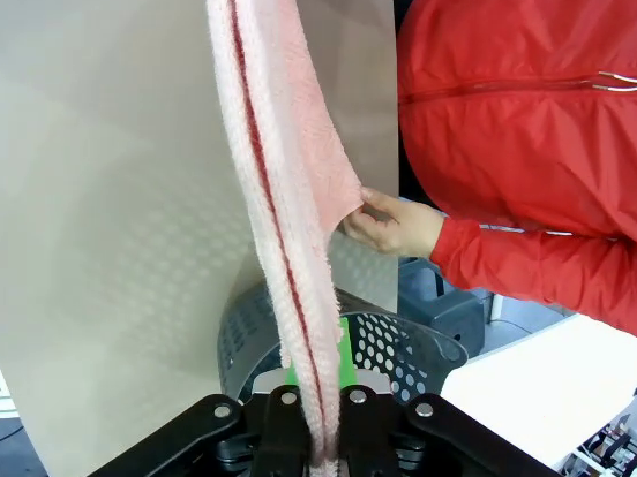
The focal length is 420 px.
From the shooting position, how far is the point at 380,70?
543 mm

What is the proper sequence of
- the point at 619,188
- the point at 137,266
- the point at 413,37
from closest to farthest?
the point at 619,188 < the point at 137,266 < the point at 413,37

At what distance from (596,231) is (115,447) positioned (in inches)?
27.70

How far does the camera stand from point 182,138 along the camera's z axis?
1.533ft

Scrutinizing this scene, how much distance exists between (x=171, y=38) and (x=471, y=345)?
4.495 ft

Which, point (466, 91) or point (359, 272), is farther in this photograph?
point (359, 272)

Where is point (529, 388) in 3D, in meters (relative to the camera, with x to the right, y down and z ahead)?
(0.509, 0.360, 0.873)

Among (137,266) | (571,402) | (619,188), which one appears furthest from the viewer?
(571,402)

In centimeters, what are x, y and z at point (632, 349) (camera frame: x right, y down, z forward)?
(108.9, 38.1, 111.4)

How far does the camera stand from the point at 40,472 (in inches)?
52.61

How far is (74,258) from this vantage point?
0.447m

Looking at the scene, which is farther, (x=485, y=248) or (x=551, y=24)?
(x=485, y=248)

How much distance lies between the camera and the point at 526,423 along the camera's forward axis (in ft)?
3.009

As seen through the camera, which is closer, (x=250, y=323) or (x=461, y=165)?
(x=250, y=323)

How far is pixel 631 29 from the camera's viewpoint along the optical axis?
0.844 ft

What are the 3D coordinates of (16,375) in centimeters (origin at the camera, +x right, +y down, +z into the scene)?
(-41.0, 18.7, 44.2)

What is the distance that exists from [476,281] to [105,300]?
0.456m

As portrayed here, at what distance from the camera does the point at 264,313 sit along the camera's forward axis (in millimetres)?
443

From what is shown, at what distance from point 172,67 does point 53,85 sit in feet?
0.478

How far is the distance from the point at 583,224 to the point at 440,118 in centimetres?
22.2

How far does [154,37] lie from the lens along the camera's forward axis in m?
0.424

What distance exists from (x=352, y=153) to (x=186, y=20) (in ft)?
0.910

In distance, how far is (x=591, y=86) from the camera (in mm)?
313
